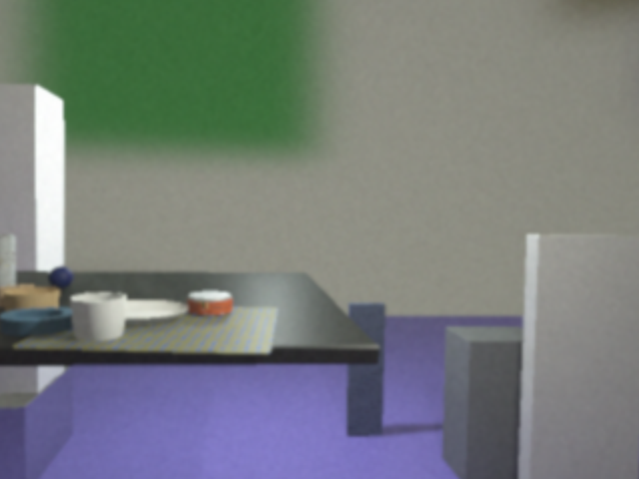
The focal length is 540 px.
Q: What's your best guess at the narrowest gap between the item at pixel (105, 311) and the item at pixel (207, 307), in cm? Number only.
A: 16.2
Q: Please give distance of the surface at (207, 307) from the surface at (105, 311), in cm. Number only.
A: 22.7
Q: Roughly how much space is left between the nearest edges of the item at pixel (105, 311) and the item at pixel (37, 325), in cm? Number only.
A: 2.7
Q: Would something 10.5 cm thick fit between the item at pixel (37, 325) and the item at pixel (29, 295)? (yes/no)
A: No.
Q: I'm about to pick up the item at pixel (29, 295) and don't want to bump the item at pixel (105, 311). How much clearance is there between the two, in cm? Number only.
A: 19.6
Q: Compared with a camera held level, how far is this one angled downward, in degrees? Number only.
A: 3
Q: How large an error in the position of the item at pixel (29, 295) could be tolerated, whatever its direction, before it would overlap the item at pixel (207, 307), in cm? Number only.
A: 25.5
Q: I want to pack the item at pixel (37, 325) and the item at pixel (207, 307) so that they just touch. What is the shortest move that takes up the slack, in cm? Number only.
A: 20.0
